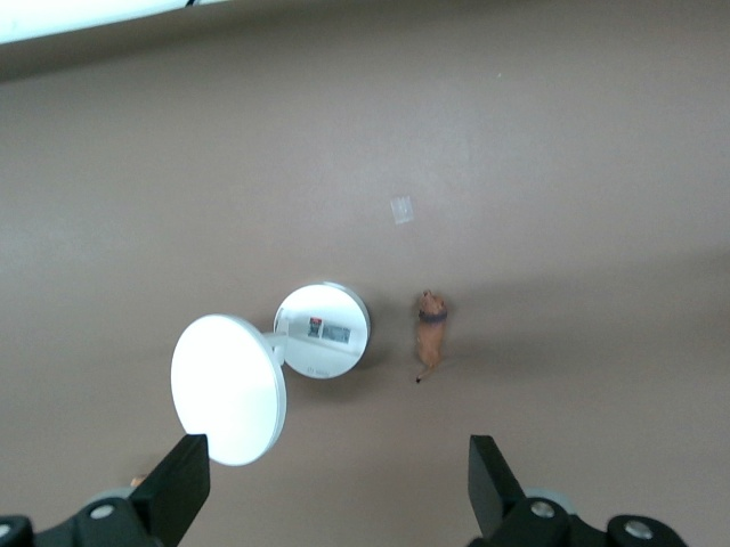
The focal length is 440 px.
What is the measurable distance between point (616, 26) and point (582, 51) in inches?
1.74

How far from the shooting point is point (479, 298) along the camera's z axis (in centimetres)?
55.2

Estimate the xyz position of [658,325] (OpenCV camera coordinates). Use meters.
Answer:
(0.354, 0.057, 0.535)

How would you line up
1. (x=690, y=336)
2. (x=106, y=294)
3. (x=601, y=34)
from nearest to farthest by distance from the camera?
1. (x=601, y=34)
2. (x=690, y=336)
3. (x=106, y=294)

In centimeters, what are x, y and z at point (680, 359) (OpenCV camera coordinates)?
(38.3, 10.0, 53.8)

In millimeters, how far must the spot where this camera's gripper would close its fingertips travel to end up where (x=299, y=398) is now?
447

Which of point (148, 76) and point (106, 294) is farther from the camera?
point (106, 294)

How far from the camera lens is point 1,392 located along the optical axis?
634 millimetres

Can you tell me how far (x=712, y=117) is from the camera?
50.0cm

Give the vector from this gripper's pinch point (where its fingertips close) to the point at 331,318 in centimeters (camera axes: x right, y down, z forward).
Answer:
(-3.5, -1.3, 37.8)

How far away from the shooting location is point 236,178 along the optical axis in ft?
1.841

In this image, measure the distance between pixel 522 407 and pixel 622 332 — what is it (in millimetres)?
153

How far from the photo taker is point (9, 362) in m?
0.627

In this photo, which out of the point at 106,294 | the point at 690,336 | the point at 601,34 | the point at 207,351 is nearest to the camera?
the point at 207,351

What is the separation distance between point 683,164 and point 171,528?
1.991 feet

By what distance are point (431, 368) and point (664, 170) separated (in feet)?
1.191

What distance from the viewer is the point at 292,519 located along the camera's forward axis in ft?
2.024

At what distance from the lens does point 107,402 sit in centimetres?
62.1

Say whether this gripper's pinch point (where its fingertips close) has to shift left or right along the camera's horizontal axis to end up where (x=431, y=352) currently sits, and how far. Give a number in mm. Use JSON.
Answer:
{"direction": "right", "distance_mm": 84}

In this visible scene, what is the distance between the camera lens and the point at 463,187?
1.759 ft

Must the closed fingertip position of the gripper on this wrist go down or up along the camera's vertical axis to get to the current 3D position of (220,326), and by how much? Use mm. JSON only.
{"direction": "up", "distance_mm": 26}

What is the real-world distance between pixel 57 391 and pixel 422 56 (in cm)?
67.1

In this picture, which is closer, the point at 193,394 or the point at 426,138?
the point at 193,394

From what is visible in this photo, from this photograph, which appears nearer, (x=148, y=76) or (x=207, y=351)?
(x=207, y=351)

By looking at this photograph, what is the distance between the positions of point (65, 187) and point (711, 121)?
0.802 meters

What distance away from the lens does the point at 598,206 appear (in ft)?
1.720

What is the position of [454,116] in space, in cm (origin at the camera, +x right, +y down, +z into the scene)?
(10.3, -19.3, 52.6)
